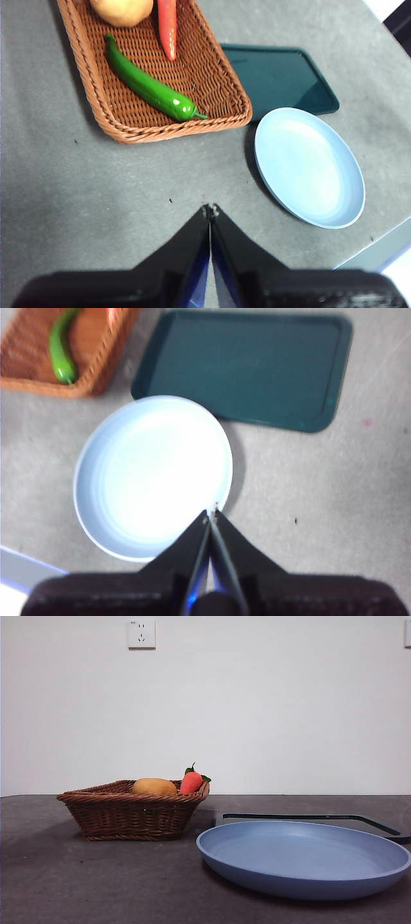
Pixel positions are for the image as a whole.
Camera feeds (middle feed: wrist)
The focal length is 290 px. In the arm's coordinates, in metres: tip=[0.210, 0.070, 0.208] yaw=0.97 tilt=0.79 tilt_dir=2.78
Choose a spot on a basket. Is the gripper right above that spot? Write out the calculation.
Basket: at (96, 375)
Going straight down, the gripper lands at: (254, 560)
Error right in the image ≈ -0.185 m
Error up in the image ≈ 0.220 m
Image right, in the arm's axes = (cos(yaw), sin(yaw)) = (cos(0.97), sin(0.97)) = (0.565, 0.825)
Image up, in the arm's axes = (-sin(yaw), cos(yaw)) = (-0.825, 0.565)
Move = error right * image right + error up * image up = -0.185 * (0.565, 0.825) + 0.220 * (-0.825, 0.565) = (-0.286, -0.028) m
Goal = tip + move = (0.210, 0.070) + (-0.286, -0.028) = (-0.076, 0.042) m
Distance to move = sqrt((-0.286)^2 + (-0.028)^2) = 0.287 m
Lined up (within 0.02 m)? 0.287 >= 0.02, so no
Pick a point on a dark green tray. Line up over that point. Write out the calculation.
Dark green tray: at (247, 365)
Going straight down, the gripper lands at: (254, 560)
Error right in the image ≈ 0.004 m
Error up in the image ≈ 0.237 m
Image right, in the arm's axes = (cos(yaw), sin(yaw)) = (cos(0.97), sin(0.97)) = (0.565, 0.825)
Image up, in the arm's axes = (-sin(yaw), cos(yaw)) = (-0.825, 0.565)
Move = error right * image right + error up * image up = 0.004 * (0.565, 0.825) + 0.237 * (-0.825, 0.565) = (-0.193, 0.137) m
Goal = tip + move = (0.210, 0.070) + (-0.193, 0.137) = (0.017, 0.207) m
Distance to move = sqrt((-0.193)^2 + 0.137^2) = 0.237 m
Lined up before the move (within 0.02 m)? 0.237 >= 0.02, so no
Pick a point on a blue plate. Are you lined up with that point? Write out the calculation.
Blue plate: at (86, 468)
Going straight down, the gripper lands at: (254, 560)
Error right in the image ≈ -0.207 m
Error up in the image ≈ 0.113 m
Image right, in the arm's axes = (cos(yaw), sin(yaw)) = (cos(0.97), sin(0.97)) = (0.565, 0.825)
Image up, in the arm's axes = (-sin(yaw), cos(yaw)) = (-0.825, 0.565)
Move = error right * image right + error up * image up = -0.207 * (0.565, 0.825) + 0.113 * (-0.825, 0.565) = (-0.210, -0.107) m
Goal = tip + move = (0.210, 0.070) + (-0.210, -0.107) = (0.000, -0.037) m
Distance to move = sqrt((-0.210)^2 + (-0.107)^2) = 0.236 m
Lined up (within 0.02 m)? 0.236 >= 0.02, so no
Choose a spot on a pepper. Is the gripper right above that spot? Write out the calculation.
Pepper: at (60, 346)
Going straight down, the gripper lands at: (254, 560)
Error right in the image ≈ -0.266 m
Error up in the image ≈ 0.299 m
Image right, in the arm's axes = (cos(yaw), sin(yaw)) = (cos(0.97), sin(0.97)) = (0.565, 0.825)
Image up, in the arm's axes = (-sin(yaw), cos(yaw)) = (-0.825, 0.565)
Move = error right * image right + error up * image up = -0.266 * (0.565, 0.825) + 0.299 * (-0.825, 0.565) = (-0.397, -0.051) m
Goal = tip + move = (0.210, 0.070) + (-0.397, -0.051) = (-0.187, 0.019) m
Distance to move = sqrt((-0.397)^2 + (-0.051)^2) = 0.400 m
Lined up (within 0.02 m)? 0.400 >= 0.02, so no
